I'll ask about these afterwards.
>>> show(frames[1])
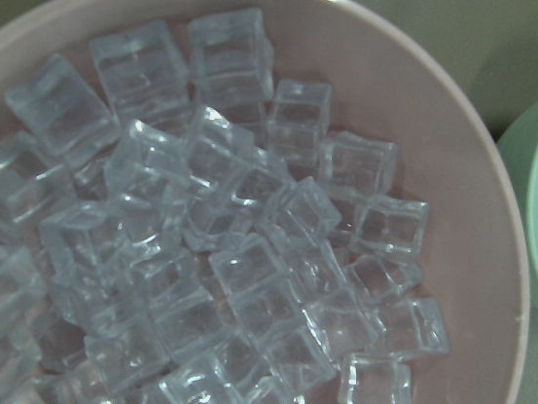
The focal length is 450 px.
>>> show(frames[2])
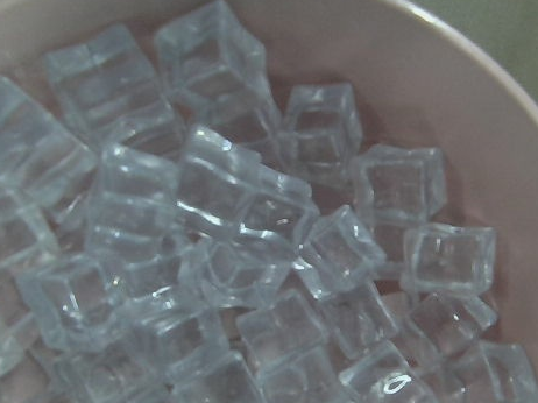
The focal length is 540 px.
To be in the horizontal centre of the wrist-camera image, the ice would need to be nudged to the left.
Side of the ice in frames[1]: left.
